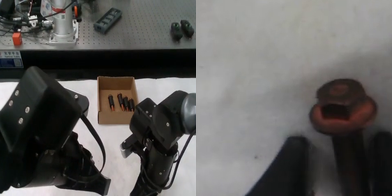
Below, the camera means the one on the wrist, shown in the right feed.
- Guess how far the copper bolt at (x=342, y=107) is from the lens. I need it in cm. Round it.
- Depth: 10 cm.
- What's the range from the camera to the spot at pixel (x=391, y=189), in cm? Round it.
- It's roughly 8 cm from the lens.
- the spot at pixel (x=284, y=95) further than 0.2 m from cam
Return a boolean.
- false
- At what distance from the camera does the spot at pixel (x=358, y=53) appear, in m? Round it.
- Somewhere near 0.10 m.
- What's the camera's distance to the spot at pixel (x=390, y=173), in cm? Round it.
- Estimated at 9 cm.
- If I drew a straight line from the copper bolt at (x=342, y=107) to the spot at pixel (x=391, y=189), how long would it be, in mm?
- Approximately 26 mm.
